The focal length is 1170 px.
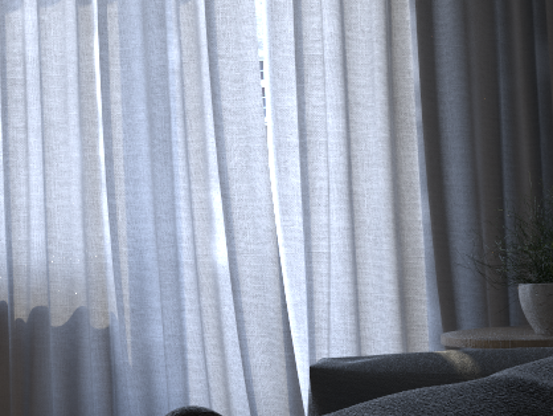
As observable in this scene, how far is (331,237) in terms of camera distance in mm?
3350

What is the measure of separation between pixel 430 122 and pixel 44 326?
1293mm

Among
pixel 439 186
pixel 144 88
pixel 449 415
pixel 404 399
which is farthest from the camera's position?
pixel 144 88

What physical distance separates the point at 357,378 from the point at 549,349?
0.36 metres

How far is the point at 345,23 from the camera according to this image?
10.9 feet

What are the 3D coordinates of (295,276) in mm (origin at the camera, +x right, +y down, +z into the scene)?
(55, 195, 3361)

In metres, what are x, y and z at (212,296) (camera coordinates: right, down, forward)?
(-0.18, 0.25, 3.33)

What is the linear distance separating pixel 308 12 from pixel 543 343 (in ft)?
4.56

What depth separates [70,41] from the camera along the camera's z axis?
3.53 metres

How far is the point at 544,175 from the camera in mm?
3253

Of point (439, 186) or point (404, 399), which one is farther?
point (439, 186)

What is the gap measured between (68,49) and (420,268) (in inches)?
48.8

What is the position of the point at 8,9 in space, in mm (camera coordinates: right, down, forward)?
(-804, -594, 3521)

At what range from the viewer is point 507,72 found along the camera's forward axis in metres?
3.27

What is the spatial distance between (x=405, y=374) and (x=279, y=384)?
1.20 metres

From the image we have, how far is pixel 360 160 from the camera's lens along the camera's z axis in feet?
10.8

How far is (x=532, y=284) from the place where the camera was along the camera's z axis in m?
2.43

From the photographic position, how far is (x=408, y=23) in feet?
10.8

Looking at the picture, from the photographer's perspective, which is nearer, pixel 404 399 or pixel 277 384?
pixel 404 399

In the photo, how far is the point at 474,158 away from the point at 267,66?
651 mm

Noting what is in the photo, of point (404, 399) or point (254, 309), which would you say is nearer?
point (404, 399)

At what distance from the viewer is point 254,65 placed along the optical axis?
341 centimetres

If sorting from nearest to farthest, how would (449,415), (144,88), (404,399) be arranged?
(449,415) < (404,399) < (144,88)
